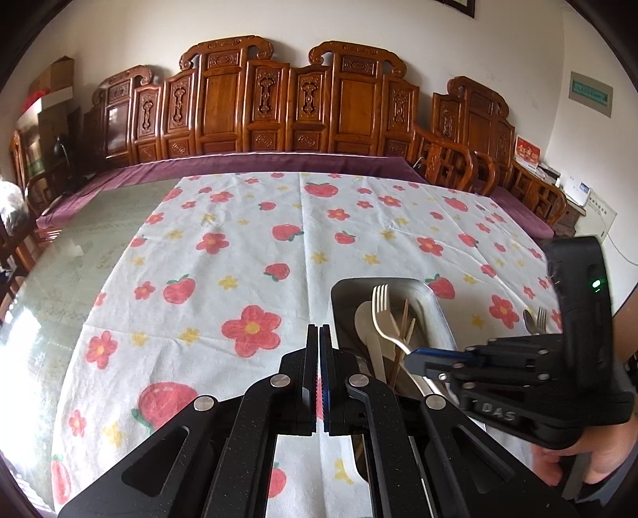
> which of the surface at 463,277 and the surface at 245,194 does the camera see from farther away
the surface at 245,194
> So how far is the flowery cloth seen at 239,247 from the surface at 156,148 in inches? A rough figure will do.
around 48 inches
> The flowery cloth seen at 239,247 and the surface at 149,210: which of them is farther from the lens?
the surface at 149,210
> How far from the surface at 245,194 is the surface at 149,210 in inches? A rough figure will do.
around 9 inches
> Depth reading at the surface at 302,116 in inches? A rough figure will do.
around 42 inches
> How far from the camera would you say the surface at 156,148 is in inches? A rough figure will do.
around 41 inches
